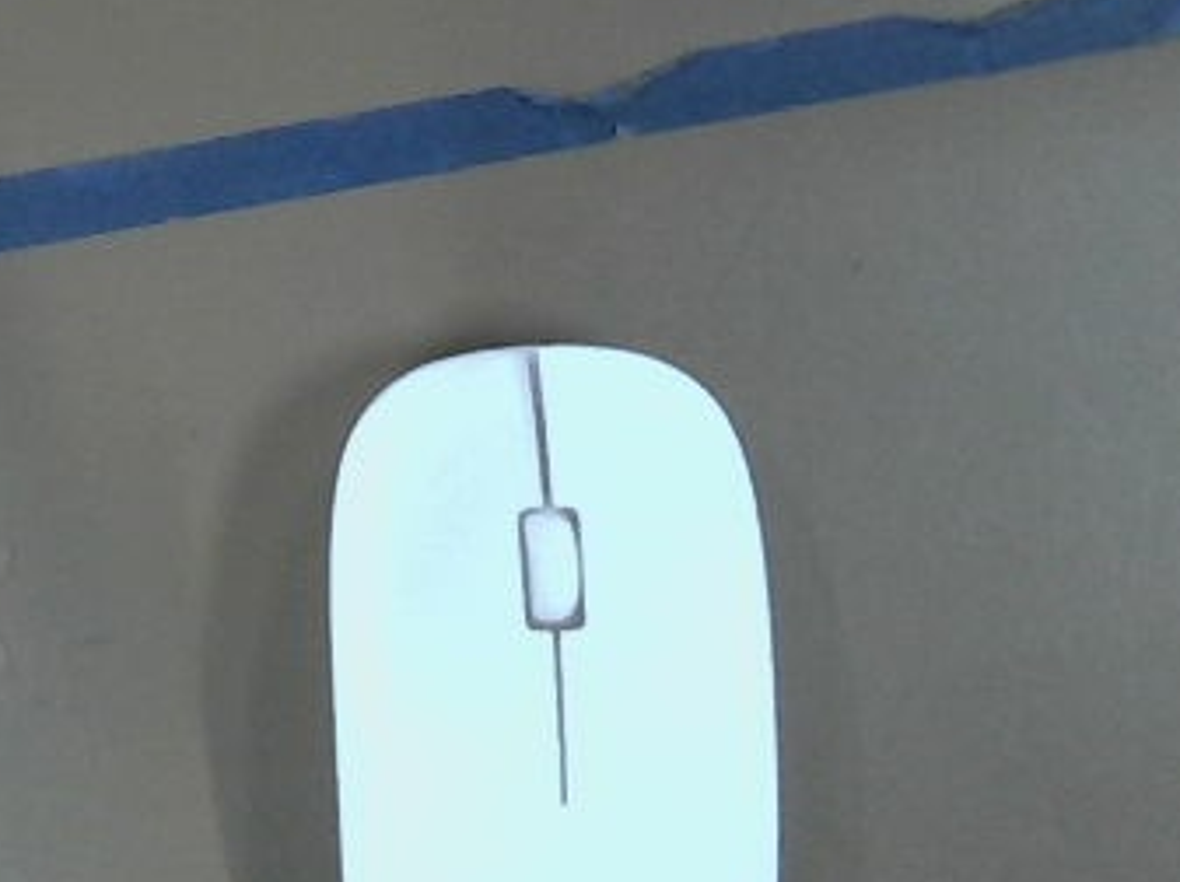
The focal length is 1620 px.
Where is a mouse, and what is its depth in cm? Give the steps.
Position in the image: (551, 600)
Endpoints: (337, 750), (775, 731)
Size in pixels = √((775 − 337)² + (750 − 731)²) = 438 px
True size ≈ 5.6 cm
Depth = focal length × true size / size in pixels = 1620 × 5.6 / 438 = 20.7 cm
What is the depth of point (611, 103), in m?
0.22
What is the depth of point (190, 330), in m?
0.22
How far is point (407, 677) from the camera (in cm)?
20.5
